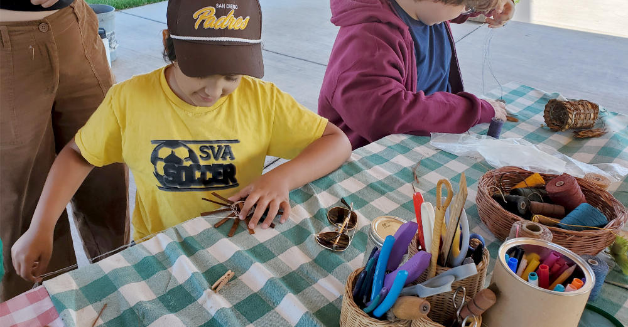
Who's farther from the camera here, the scissors @ (439, 222) or the pair of sunglasses?
The pair of sunglasses.

how about the cylindrical woven basket @ (465, 282), is it farther than 0.5 meters from the camera
Yes.

Measure how far the blue plastic tool @ (382, 266) and the red marker @ (417, 213) are from each other.
0.11 meters.

Quick one: depth of the blue plastic tool @ (382, 266)?
0.97 meters.

Can you tell how far the red marker @ (417, 213) is from the camera?
1.03 meters.

Range to the spot at pixel (267, 112)?
1.59 meters.

What's the distance from my viewpoint to the spot at pixel (333, 149)?
1.55 meters.

